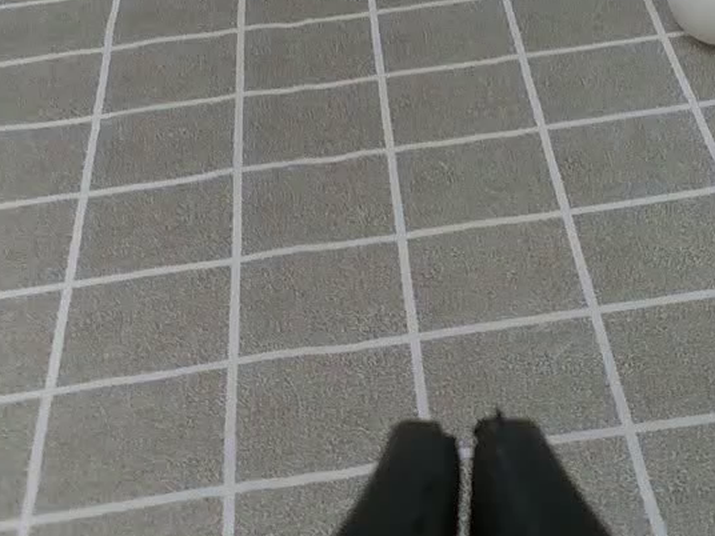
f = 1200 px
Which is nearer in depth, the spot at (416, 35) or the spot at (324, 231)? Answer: spot at (324, 231)
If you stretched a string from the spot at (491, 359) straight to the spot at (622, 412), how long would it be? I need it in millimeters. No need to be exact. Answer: 36
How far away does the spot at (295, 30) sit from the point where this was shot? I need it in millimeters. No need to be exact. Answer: 423
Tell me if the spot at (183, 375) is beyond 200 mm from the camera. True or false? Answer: true
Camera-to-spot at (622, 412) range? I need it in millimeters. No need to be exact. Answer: 286
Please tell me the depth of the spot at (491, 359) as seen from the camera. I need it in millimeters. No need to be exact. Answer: 303
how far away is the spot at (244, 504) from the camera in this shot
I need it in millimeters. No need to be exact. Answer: 283
